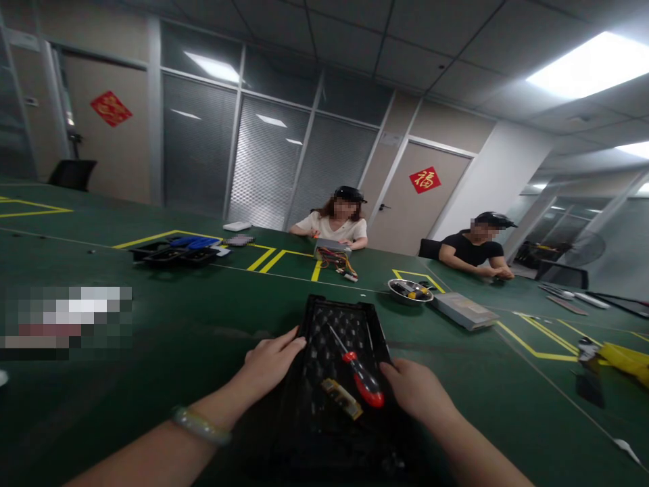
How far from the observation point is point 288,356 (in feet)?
1.049

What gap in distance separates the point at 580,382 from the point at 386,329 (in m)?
0.510

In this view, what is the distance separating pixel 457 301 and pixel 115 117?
5245 mm

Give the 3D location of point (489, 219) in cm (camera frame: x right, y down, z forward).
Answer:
(111.8, -21.2, 129.3)

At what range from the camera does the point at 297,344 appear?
35.4 cm

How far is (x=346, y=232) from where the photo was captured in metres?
1.428

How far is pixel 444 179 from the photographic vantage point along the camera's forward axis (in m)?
2.908

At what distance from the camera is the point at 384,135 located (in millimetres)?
2695

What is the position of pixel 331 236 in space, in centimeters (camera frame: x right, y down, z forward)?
(5.6, -6.7, 147.8)

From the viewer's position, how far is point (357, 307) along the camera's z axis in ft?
1.795

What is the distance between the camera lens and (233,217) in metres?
3.981

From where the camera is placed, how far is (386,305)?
64.9 cm

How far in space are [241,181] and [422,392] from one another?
4.390 m

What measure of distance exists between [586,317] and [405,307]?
3.520 feet

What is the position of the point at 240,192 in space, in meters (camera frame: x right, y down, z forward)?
(-1.510, -1.237, 4.152)

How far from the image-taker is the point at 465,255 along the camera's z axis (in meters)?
1.603
